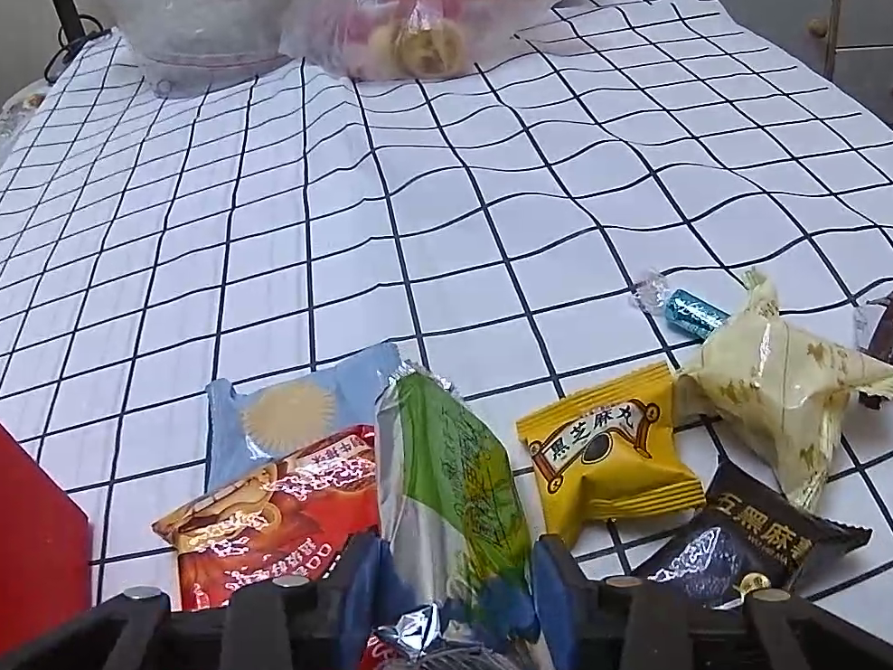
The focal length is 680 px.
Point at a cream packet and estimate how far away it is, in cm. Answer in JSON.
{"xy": [779, 381], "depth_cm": 19.1}
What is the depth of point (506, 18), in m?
0.441
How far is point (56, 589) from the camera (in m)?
0.201
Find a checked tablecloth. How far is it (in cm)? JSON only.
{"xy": [372, 219], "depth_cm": 35.2}
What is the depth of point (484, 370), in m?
0.269
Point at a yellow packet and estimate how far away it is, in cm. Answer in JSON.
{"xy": [607, 459], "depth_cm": 20.0}
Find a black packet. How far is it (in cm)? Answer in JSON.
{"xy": [745, 535], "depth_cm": 17.4}
